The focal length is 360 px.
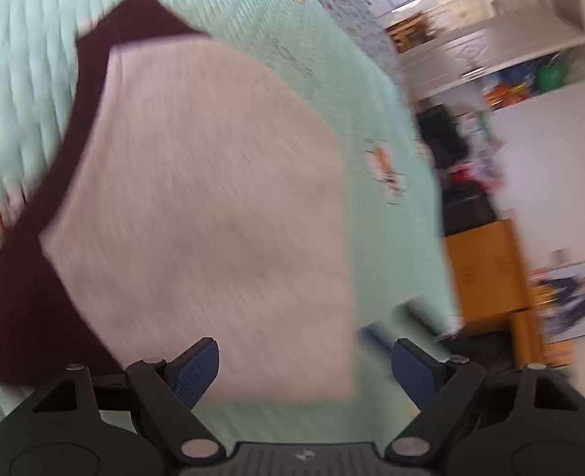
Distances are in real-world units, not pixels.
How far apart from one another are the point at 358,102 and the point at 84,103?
1.848ft

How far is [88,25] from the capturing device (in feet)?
0.651

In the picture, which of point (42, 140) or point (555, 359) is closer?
point (42, 140)

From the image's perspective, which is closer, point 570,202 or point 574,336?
point 574,336

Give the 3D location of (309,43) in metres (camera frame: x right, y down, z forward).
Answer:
(0.026, -0.334, 0.548)

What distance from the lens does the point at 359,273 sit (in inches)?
16.08

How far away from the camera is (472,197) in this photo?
1342 mm

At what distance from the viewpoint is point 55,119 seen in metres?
0.168

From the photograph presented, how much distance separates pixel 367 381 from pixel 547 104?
2.567 m

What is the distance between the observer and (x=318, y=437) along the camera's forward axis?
259 millimetres

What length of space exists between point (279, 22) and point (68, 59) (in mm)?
389

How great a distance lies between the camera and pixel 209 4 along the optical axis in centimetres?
33.5

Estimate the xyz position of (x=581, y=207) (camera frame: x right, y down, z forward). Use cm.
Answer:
(161.3, -19.4, 151.3)

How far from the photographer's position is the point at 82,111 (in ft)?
0.572

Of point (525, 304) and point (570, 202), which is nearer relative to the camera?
point (525, 304)

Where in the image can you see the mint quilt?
(12, 18)

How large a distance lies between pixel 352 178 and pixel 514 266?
1077 mm

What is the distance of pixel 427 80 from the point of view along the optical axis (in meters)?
2.463
